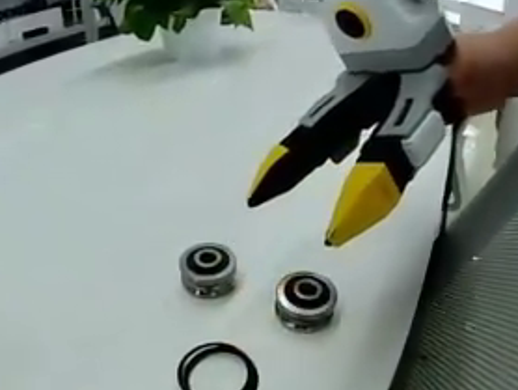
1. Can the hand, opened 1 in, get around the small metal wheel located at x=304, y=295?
no
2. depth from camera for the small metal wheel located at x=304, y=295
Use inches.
approximately 10.1 in
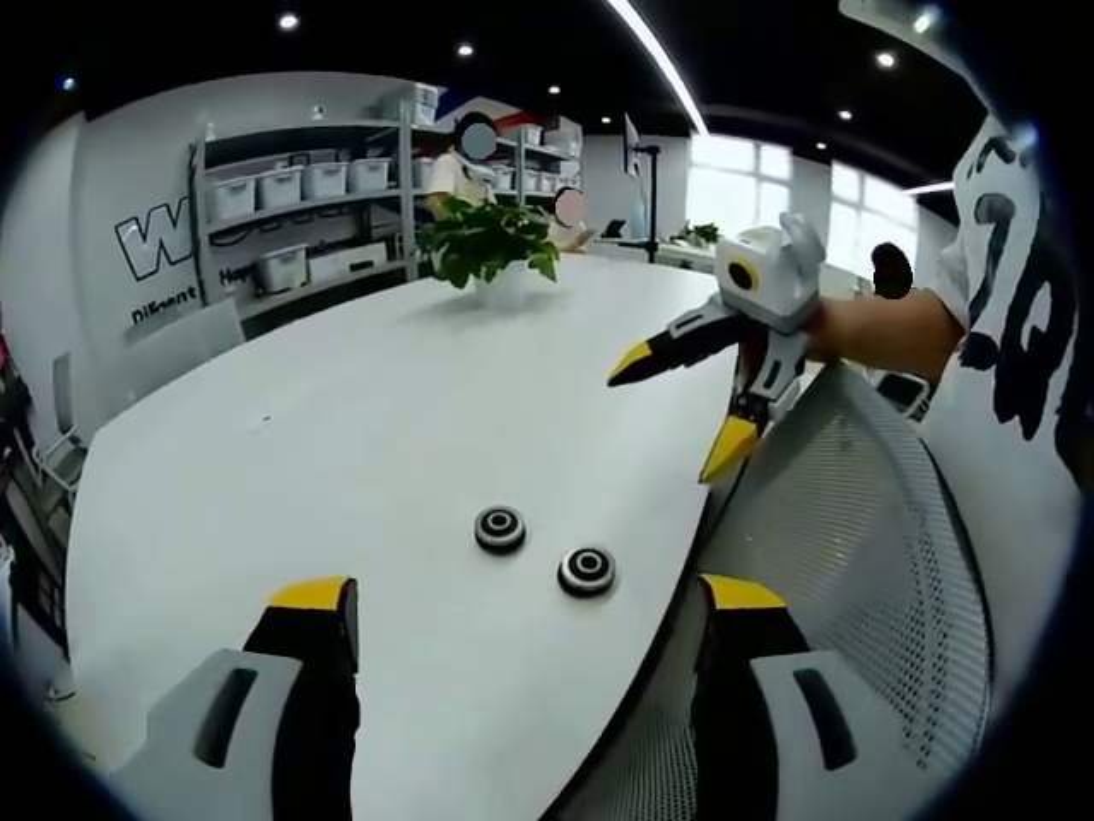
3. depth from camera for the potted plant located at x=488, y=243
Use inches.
approximately 31.4 in
